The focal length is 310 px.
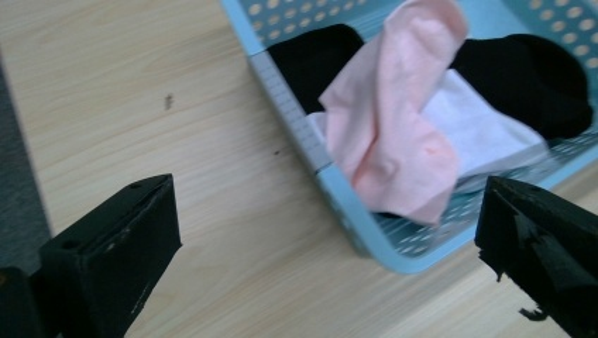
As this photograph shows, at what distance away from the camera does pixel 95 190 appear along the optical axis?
23.0 centimetres

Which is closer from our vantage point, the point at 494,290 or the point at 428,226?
the point at 428,226

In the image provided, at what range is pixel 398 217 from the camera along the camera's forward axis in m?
0.231

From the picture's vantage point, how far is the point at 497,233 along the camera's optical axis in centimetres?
8.0

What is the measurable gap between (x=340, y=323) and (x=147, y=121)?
0.215 m

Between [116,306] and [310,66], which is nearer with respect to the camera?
[116,306]

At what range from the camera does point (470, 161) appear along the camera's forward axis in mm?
224

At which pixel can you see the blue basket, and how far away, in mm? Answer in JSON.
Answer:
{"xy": [353, 211], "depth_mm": 152}

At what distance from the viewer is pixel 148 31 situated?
10.97 inches

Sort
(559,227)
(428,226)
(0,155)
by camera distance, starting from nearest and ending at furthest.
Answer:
(559,227) → (428,226) → (0,155)

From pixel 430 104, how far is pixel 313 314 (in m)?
0.176

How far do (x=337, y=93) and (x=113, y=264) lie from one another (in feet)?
0.675

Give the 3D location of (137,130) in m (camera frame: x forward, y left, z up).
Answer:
(0.248, 0.131, 0.032)

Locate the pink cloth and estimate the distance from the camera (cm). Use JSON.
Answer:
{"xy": [394, 133], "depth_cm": 20.5}

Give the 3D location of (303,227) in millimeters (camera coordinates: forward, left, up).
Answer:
(231, -4, -44)

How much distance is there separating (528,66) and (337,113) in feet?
0.501

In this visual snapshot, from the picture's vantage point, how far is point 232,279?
21.6cm

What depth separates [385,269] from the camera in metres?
0.225

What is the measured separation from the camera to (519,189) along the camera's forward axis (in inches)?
2.99
